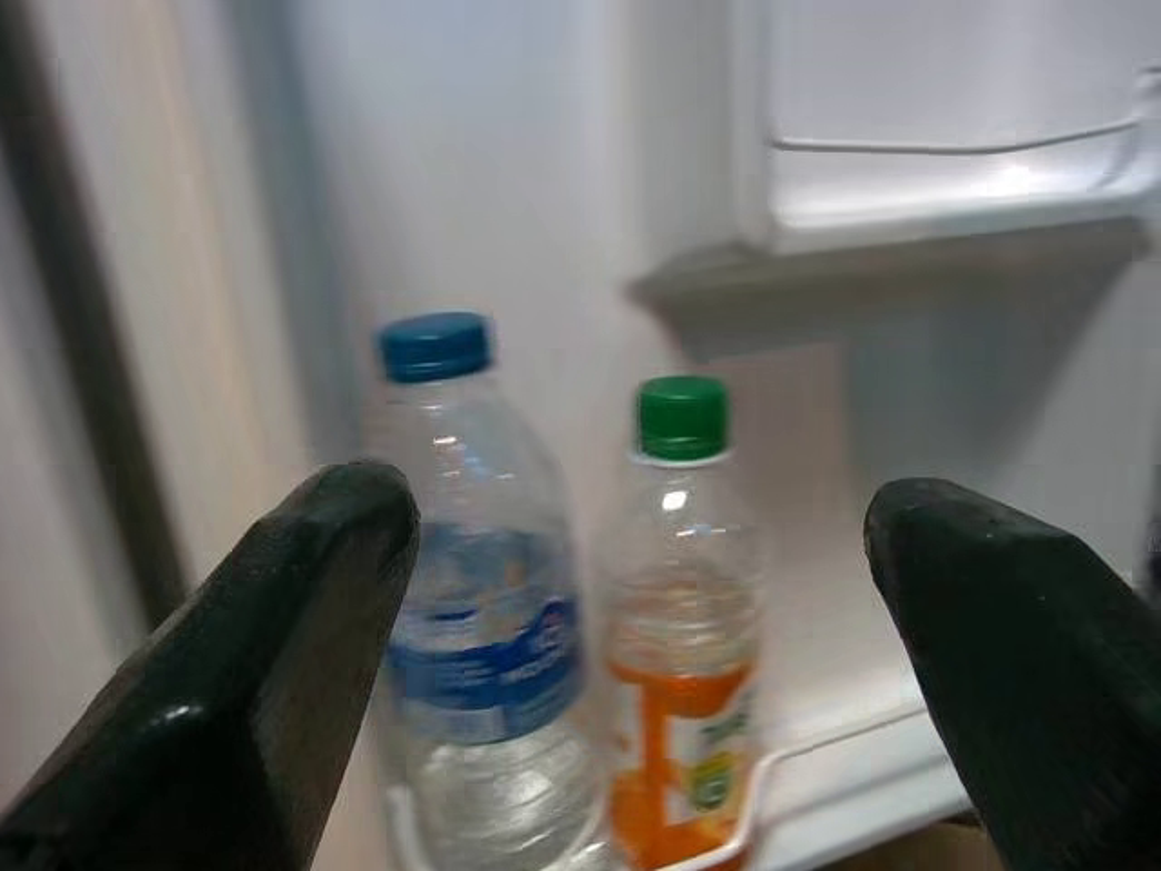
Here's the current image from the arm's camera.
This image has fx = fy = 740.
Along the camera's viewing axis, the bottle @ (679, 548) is 23.9cm out.
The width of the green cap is 2.7cm.
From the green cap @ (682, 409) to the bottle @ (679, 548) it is 4.8cm.
